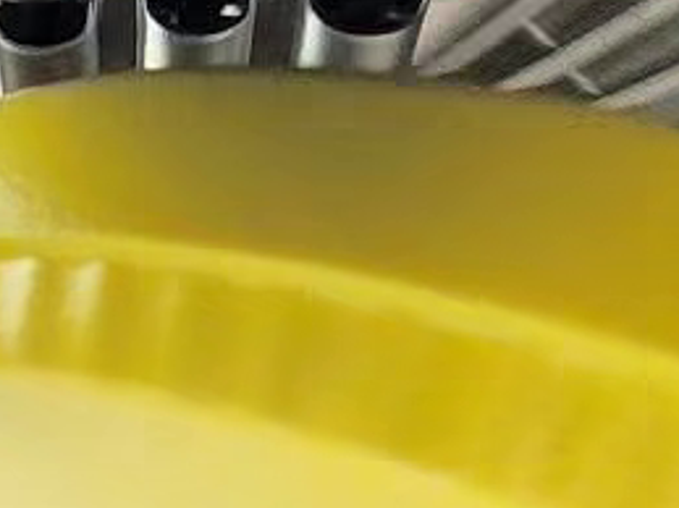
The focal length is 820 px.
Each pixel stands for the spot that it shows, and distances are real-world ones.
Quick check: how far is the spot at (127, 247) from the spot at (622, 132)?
1.6 inches

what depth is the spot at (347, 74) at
3.2 inches

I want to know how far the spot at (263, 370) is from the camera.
2.8 inches

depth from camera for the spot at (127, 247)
3.1 inches

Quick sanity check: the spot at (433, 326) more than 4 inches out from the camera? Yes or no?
no

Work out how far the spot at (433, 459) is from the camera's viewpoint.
2.6 inches

